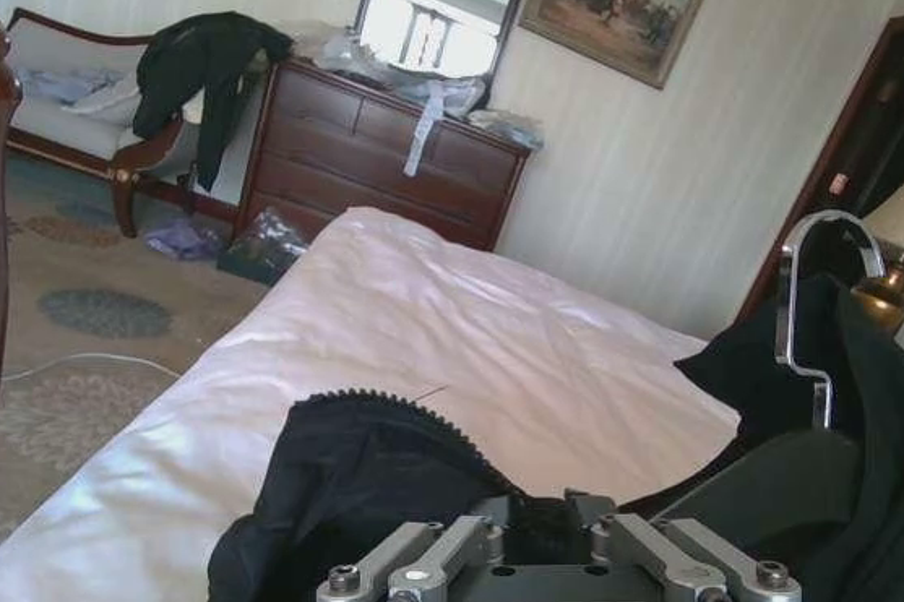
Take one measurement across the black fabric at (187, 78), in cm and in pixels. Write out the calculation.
Actual size ≈ 41.3 cm
Opposite edges: (145, 54), (239, 108)
Size in the image = √((239 - 145)² + (108 - 54)²) = 108 px
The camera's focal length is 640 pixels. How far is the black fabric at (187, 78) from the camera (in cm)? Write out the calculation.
Depth = focal length × actual size / size in the image = 640 × 41.3 / 108 = 244.7 cm
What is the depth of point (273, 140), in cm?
281.2
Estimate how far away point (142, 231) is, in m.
2.715
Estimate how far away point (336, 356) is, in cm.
70.7
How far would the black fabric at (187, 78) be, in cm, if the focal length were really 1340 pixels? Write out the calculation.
Depth = focal length × actual size / size in the image = 1340 × 41.3 / 108 = 512.4 cm
